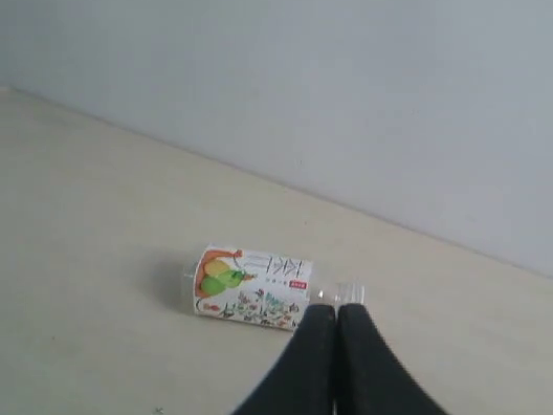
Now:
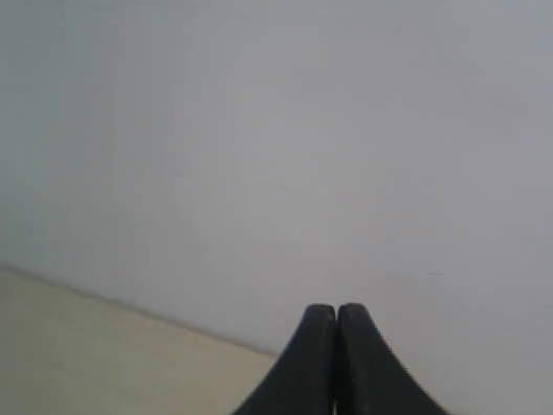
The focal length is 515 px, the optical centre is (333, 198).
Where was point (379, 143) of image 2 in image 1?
[424, 13]
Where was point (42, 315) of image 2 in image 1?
[132, 145]
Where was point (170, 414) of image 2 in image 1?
[235, 206]
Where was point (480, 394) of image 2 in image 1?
[451, 212]
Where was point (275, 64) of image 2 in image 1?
out of view
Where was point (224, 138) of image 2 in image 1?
[322, 4]
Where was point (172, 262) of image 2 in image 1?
[252, 105]
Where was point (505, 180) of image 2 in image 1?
[495, 43]
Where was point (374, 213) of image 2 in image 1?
[410, 65]
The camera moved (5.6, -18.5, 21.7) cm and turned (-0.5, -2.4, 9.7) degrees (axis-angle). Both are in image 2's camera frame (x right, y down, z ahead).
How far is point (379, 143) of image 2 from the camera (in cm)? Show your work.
Same point in image 1: (424, 13)
Lens distortion: small
Corrected for the turn = (424, 13) rotated by (0.5, 2.4, -9.7) degrees = (413, -8)
Parallax in y = -8 − 143 = -151 px
Pixels from centre = -8 − 198 = -206 px
Depth = (focal length × move down − pixels from centre × move ahead) ÷ parallax = (515 × (-18.5) − (-206) × 21.7) ÷ (-151) = (-9527.5 − (-4470.2)) ÷ (-151) = -5057.3 ÷ (-151) = 33.5 cm
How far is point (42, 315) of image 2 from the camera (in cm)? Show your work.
Same point in image 1: (132, 145)
Lens distortion: small
Corrected for the turn = (132, 145) rotated by (0.5, 2.4, -9.7) degrees = (150, 174)
Parallax in y = 174 − 315 = -141 px
Pixels from centre = 174 − 198 = -24 px
Depth = (focal length × move down − pixels from centre × move ahead) ÷ parallax = (515 × (-18.5) − (-24) × 21.7) ÷ (-141) = (-9527.5 − (-520.8)) ÷ (-141) = -9006.7 ÷ (-141) = 63.9 cm
